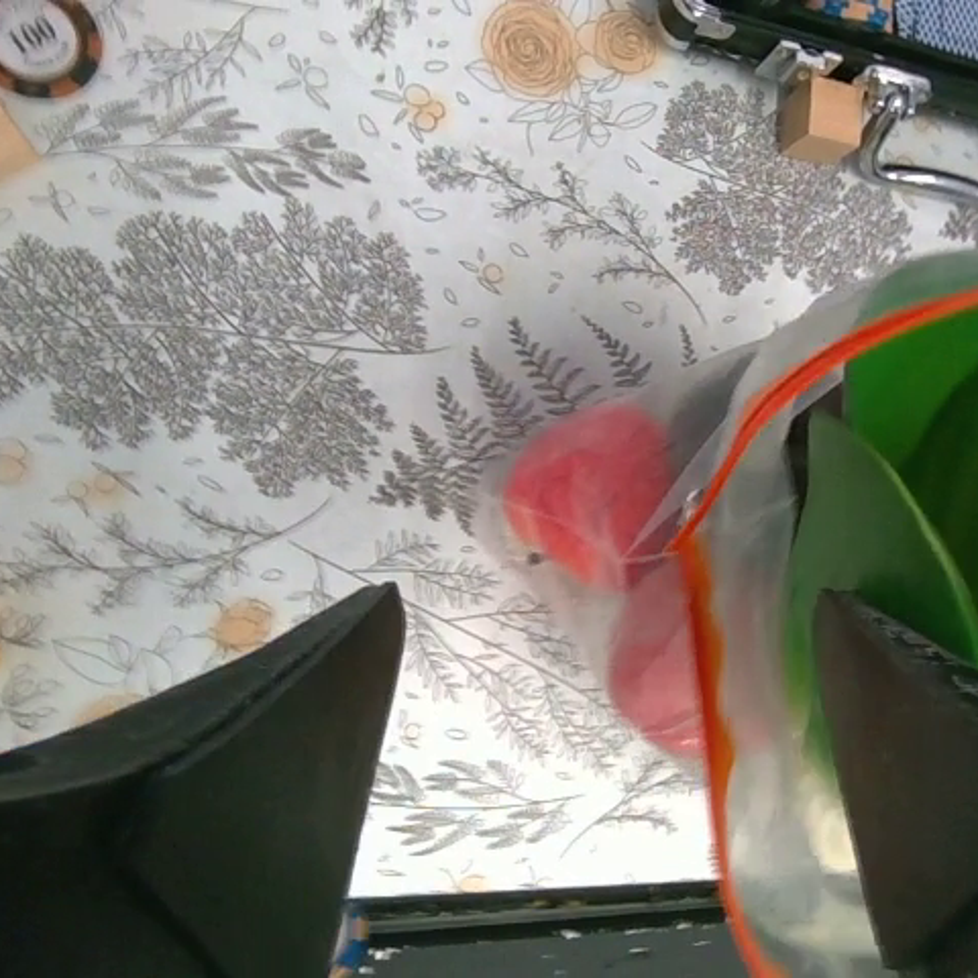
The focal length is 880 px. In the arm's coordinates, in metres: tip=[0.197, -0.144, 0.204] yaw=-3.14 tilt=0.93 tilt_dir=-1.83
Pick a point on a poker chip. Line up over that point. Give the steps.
Poker chip: pixel (33, 39)
Spot straight below the gripper: (442, 554)
Gap right in the picture ≈ -0.138 m
Gap up in the picture ≈ 0.174 m
Picture right, in the arm's axes = (cos(yaw), sin(yaw)) = (cos(-3.14), sin(-3.14)) = (-1.000, -0.002)
Picture up, in the arm's axes = (-sin(yaw), cos(yaw)) = (0.002, -1.000)
Move = gap right · picture right + gap up · picture up = -0.138 · (-1.000, -0.002) + 0.174 · (0.002, -1.000) = (0.138, -0.174) m
Goal = tip + move = (0.197, -0.144) + (0.138, -0.174) = (0.335, -0.318) m
Distance to move = √(0.138² + (-0.174)²) = 0.222 m
Lined up before the move (within 0.02 m)? 0.222 ≥ 0.02, so no
